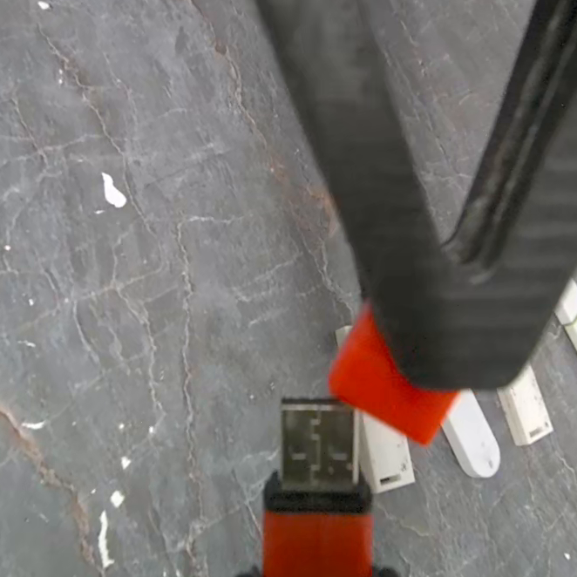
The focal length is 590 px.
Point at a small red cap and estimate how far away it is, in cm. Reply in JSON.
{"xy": [366, 380], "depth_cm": 8.0}
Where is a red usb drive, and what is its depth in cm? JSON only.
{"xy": [320, 528], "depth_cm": 8.8}
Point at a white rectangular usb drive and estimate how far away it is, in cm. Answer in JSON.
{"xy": [534, 412], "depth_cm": 25.3}
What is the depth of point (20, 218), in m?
0.175
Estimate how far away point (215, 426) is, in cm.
18.8
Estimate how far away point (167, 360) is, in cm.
18.6
